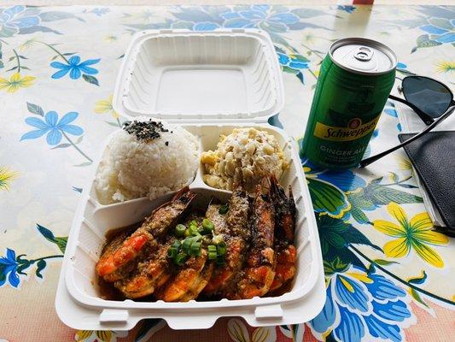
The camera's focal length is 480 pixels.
What depth would a depth sensor at the camera report for the sunglass lens? Roughly is fine. Reply in plain English. Answer: Estimated at 54 cm.
Looking at this photo, what's the depth of the black case? Roughly is fine. Reply in plain English. Answer: I'd say 47 cm.
I'd like the distance from the camera to the green soda can at (348, 101). Roughly is fine. Reply in plain English. Answer: Roughly 42 cm from the viewpoint.
Assess if the hinged foam container lid is at a larger distance from the camera than point (261, 172). (Y/N) Answer: Y
